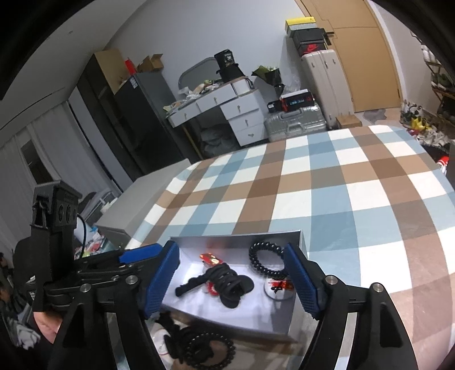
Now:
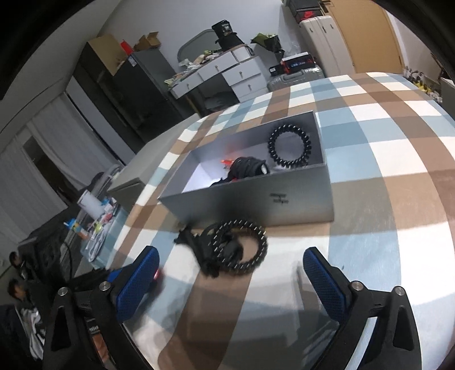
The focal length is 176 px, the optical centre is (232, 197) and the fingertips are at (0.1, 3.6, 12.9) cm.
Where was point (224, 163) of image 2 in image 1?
[203, 259]
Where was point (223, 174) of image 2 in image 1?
[201, 268]
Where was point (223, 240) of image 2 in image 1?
[195, 348]
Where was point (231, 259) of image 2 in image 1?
[201, 364]
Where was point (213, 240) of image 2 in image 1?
[186, 346]
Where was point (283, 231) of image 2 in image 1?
[251, 342]
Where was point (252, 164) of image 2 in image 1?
[227, 283]
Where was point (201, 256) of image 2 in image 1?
[174, 351]
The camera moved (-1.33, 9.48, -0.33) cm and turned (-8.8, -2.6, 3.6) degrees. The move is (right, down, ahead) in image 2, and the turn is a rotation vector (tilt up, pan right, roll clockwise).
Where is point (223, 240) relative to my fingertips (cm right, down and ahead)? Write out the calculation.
Same point in image 1: (195, 348)
Lens distortion: too large to triangulate
Estimated depth ≈ 15.4 cm
Right of the camera = (x - centre x) × depth / focal length = (223 - 232) × 15.4 / 176 = -0.8 cm
Down from the camera = (y - centre y) × depth / focal length = (240 - 197) × 15.4 / 176 = 3.8 cm
Offset = (right, down, depth) - fingertips = (-0.8, 3.8, 15.4) - (0.1, 3.6, 12.9) = (-0.9, 0.2, 2.5) cm
Is that point where the fingertips would close? no
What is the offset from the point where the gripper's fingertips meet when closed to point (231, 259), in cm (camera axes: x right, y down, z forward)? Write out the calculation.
Same point in image 1: (201, 364)
Lens distortion: too large to triangulate
Estimated depth ≈ 13.9 cm
Right of the camera ≈ -0.1 cm
Down from the camera ≈ 5.2 cm
Offset = (right, down, depth) - fingertips = (-0.1, 5.2, 13.9) - (0.1, 3.6, 12.9) = (-0.2, 1.6, 1.0) cm
Is that point where the fingertips would close? maybe
